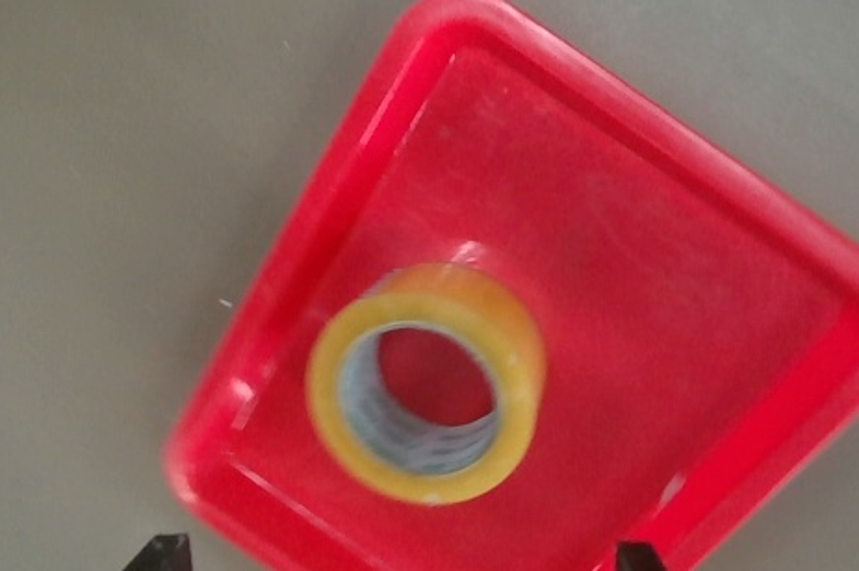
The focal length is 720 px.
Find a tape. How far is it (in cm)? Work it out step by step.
Position in the image: (412, 458)
Endpoints: (346, 470), (517, 300)
Span in the image = sqrt((517 - 346)^2 + (470 - 300)^2) = 241 px
Physical span ≈ 12.1 cm
Depth = focal length * physical span / span in the image = 720 * 12.1 / 241 = 36.1 cm
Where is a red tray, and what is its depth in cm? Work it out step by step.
Position in the image: (718, 325)
Endpoints: (291, 218), (736, 524)
Span in the image = sqrt((736 - 291)^2 + (524 - 218)^2) = 540 px
Physical span ≈ 25.9 cm
Depth = focal length * physical span / span in the image = 720 * 25.9 / 540 = 34.5 cm
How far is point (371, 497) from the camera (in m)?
0.425
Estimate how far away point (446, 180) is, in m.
0.354
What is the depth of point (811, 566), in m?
0.374
